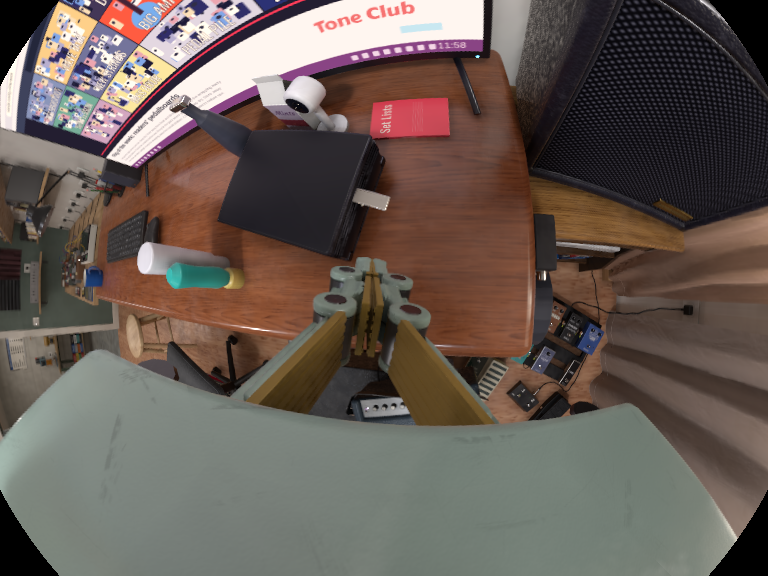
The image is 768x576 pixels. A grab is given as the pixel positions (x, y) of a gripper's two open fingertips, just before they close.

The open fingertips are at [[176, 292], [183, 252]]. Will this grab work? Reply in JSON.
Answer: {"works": false, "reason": "slips"}

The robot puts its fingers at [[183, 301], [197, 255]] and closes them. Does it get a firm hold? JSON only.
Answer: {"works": true}

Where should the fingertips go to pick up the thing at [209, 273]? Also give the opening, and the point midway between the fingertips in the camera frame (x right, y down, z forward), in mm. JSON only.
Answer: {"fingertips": [[186, 297], [192, 256]], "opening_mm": 62, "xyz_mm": [-279, -15, 303]}

